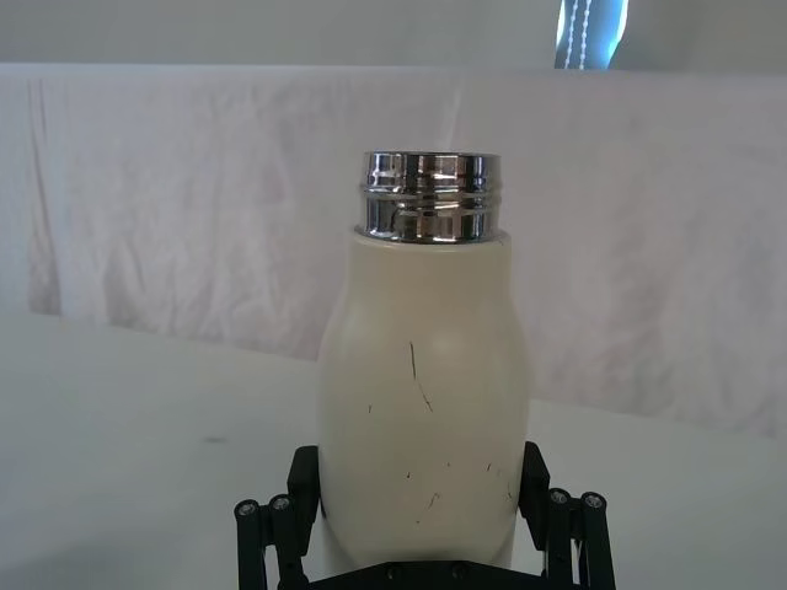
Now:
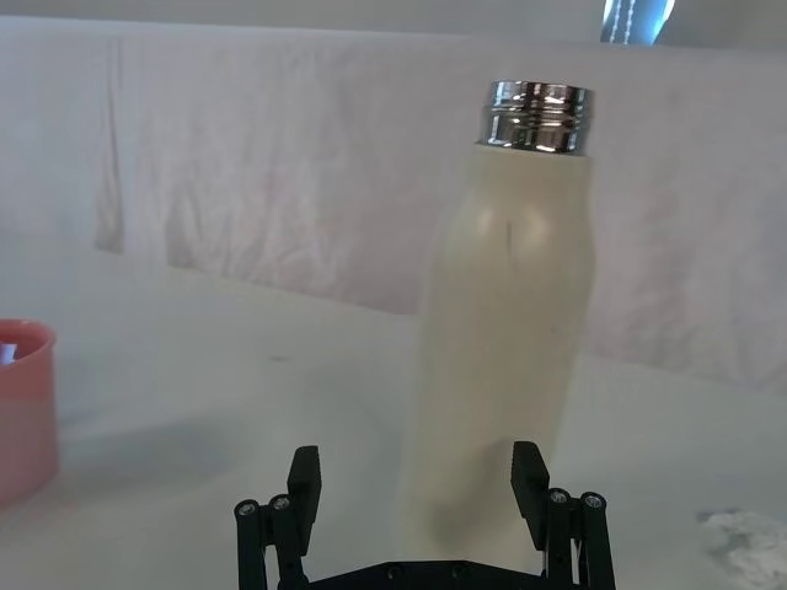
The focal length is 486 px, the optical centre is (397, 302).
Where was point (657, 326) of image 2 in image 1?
[635, 364]
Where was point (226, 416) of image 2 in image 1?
[144, 526]
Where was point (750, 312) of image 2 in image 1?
[732, 346]
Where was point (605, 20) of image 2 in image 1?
[558, 43]
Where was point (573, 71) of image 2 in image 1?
[525, 102]
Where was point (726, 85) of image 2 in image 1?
[687, 109]
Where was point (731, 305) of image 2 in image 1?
[711, 339]
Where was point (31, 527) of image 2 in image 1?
out of view
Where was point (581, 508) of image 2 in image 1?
on the gripper
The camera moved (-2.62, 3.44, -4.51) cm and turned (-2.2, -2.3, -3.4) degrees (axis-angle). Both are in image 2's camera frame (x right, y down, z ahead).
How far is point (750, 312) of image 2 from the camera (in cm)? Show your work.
Match in image 1: (732, 346)
Lens distortion: small
Corrected for the turn = (732, 346) rotated by (2.2, 2.3, 3.4) degrees = (758, 349)
Disparity in y = 349 − 312 = 37 px
Pixels from centre = 349 − 302 = 47 px
Depth = (focal length × move down − pixels from centre × move ahead) ÷ disparity = (486 × 3.44 − 47 × (-4.51)) ÷ 37 = (1671.84 − (-211.97)) ÷ 37 = 1883.81 ÷ 37 = 50.9 cm
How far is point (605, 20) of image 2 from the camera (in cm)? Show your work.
Match in image 1: (558, 43)
Lens distortion: small
Corrected for the turn = (558, 43) rotated by (2.2, 2.3, 3.4) degrees = (600, 25)
Disparity in x = 600 − 605 = -5 px, too small to triangulate
Estimated depth ≈ 66.4 cm
